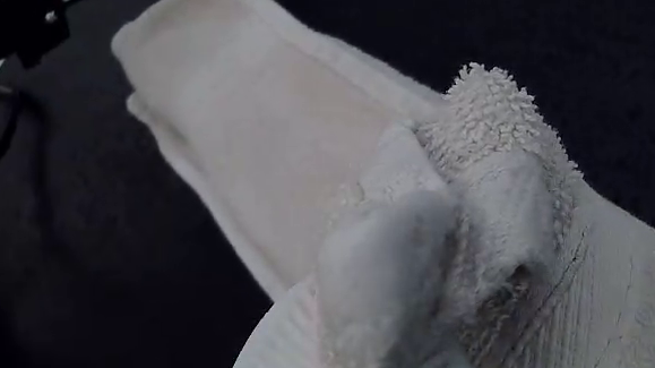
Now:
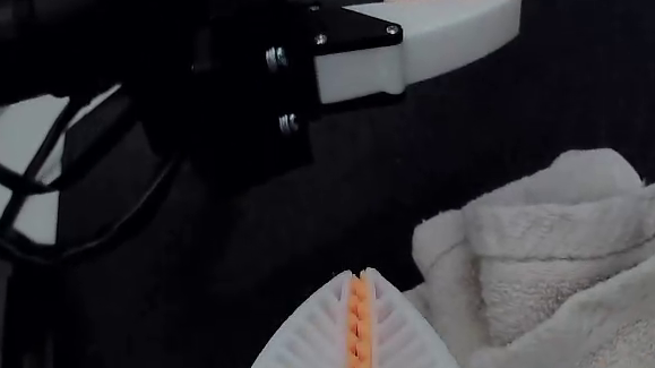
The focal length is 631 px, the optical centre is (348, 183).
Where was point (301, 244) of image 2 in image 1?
[88, 115]
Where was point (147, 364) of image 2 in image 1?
[19, 242]
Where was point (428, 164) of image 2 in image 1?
hidden
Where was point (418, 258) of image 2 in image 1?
[121, 56]
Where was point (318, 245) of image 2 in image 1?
[96, 109]
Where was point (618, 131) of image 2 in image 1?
out of view
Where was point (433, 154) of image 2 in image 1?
hidden
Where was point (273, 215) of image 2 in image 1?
[72, 110]
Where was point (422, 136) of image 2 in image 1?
hidden
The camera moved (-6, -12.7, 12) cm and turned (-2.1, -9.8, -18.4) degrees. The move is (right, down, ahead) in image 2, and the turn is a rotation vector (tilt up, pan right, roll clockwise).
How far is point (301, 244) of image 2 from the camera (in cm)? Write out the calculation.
Same point in image 1: (88, 115)
Lens distortion: too large to triangulate
Estimated depth: about 27.7 cm
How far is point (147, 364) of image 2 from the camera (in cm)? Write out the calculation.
Same point in image 1: (19, 242)
Lens distortion: too large to triangulate
Estimated depth: about 28.8 cm
